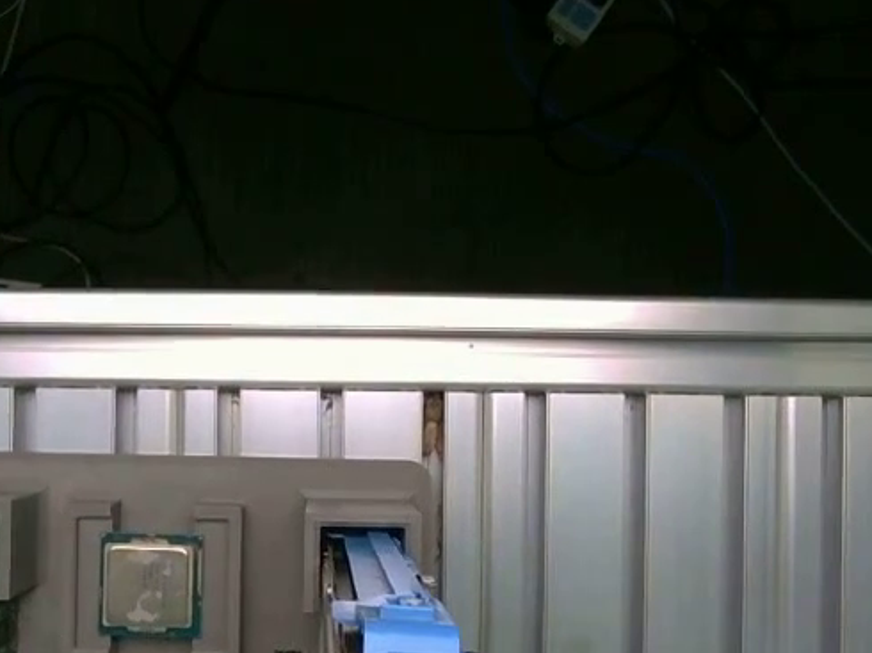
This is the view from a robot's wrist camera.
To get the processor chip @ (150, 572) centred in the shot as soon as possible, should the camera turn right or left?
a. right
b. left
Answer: b. left
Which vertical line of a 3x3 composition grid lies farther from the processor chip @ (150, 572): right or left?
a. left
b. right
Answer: b. right
